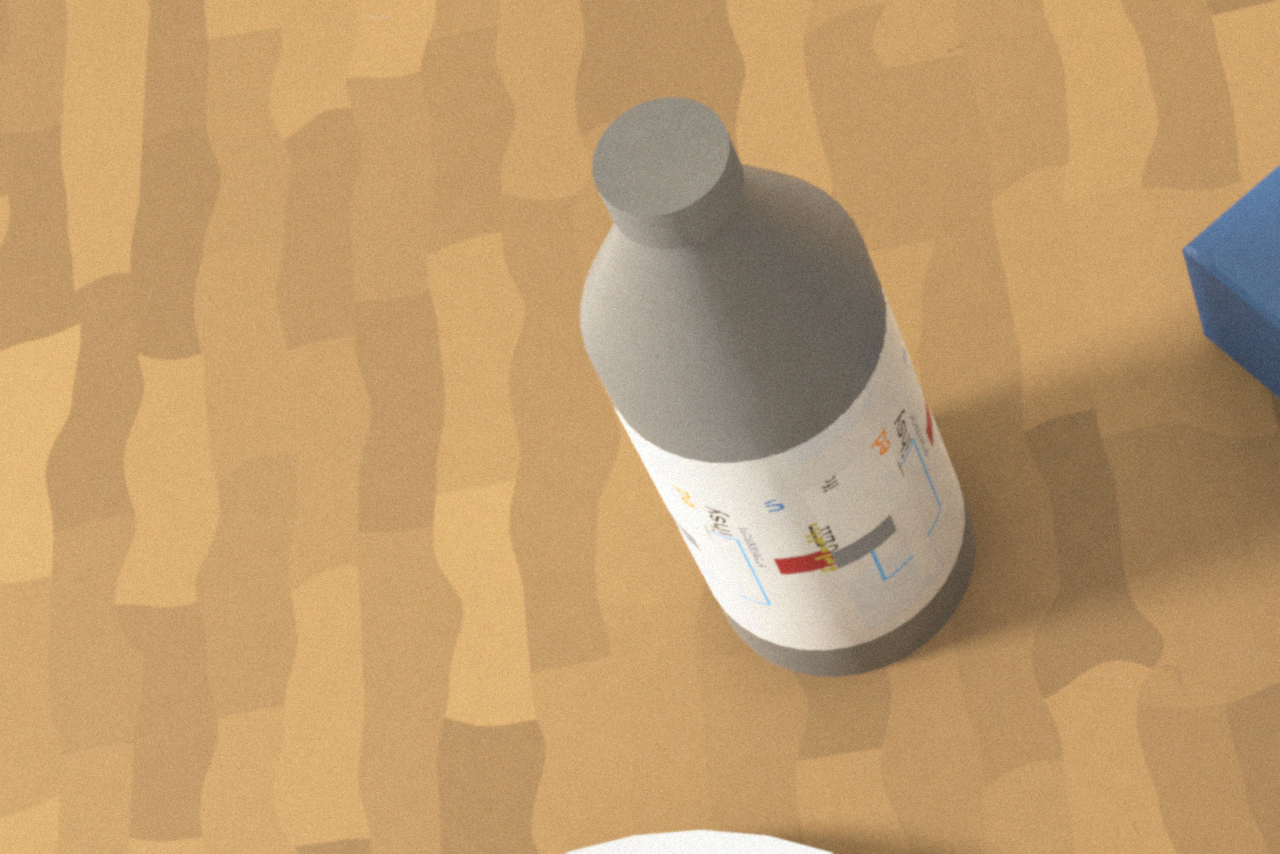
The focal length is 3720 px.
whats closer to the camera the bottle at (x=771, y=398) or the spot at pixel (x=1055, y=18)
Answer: bottle at (x=771, y=398)
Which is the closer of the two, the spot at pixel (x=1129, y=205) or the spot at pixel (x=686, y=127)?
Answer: spot at pixel (x=686, y=127)
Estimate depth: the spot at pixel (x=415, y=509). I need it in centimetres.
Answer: 97.7
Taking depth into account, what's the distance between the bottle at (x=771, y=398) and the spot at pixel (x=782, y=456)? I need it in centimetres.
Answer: 2.2
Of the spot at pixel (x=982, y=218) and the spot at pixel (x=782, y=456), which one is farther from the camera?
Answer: spot at pixel (x=982, y=218)
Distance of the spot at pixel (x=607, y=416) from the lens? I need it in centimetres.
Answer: 97.5
